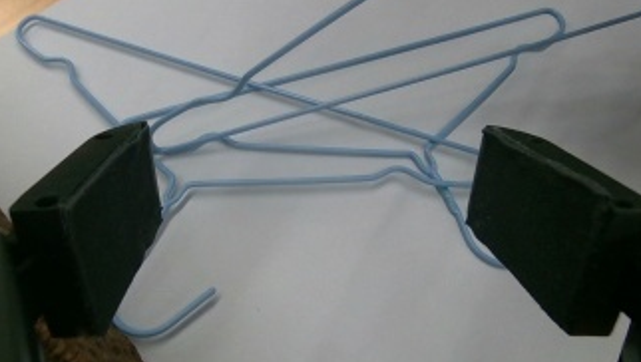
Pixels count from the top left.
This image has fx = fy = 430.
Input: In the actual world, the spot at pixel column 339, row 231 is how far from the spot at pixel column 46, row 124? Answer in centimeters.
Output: 23 cm
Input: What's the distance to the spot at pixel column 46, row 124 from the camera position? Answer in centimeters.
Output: 30 cm
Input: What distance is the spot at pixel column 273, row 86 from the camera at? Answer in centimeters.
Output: 34 cm
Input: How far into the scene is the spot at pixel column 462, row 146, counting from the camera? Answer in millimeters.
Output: 322 mm
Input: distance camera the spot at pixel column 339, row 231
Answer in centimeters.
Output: 28 cm
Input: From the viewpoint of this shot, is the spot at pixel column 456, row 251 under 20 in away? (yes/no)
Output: yes
